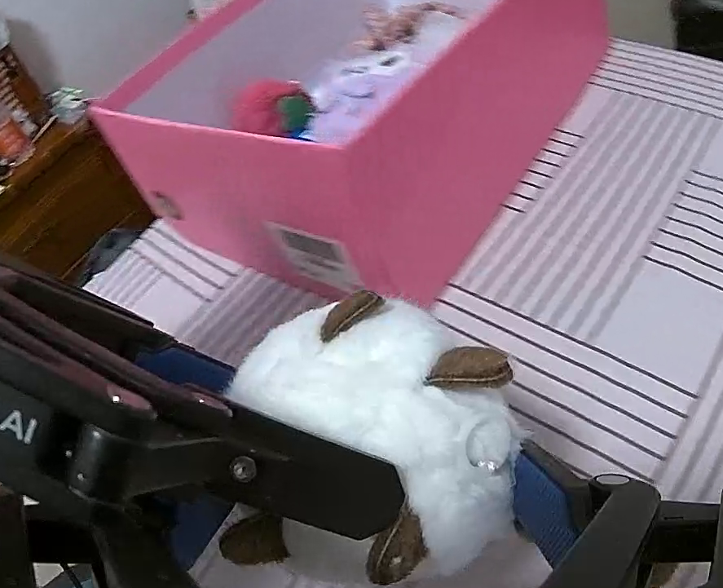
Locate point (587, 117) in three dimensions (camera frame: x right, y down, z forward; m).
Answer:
(0.146, -0.116, 0.365)

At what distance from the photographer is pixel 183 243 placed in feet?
1.308

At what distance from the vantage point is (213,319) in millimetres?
341

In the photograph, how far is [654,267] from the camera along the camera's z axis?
0.902 ft

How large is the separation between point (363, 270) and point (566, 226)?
116 mm

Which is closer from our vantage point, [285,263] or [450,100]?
[450,100]

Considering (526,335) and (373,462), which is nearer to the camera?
(373,462)

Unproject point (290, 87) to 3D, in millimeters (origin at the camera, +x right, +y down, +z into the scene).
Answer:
(-47, -137, 388)

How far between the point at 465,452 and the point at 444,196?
0.160 metres

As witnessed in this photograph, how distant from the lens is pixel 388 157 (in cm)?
23.0

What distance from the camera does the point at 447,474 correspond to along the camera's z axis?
0.127 meters

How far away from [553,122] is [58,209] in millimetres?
979

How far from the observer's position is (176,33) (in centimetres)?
146.0

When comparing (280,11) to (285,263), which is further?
(280,11)

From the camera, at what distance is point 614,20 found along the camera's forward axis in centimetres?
98.9

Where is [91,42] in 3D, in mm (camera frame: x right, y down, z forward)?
(-659, -619, 1299)

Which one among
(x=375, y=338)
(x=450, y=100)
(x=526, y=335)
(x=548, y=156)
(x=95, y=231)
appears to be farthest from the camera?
(x=95, y=231)

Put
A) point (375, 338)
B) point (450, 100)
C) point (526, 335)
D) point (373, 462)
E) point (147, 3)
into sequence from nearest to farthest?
point (373, 462) → point (375, 338) → point (450, 100) → point (526, 335) → point (147, 3)

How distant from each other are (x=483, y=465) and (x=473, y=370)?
0.022 m

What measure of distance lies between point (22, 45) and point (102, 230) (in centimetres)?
53.2

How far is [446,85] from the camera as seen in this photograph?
239 millimetres

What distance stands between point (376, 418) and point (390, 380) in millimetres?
10

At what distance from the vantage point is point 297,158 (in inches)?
9.17
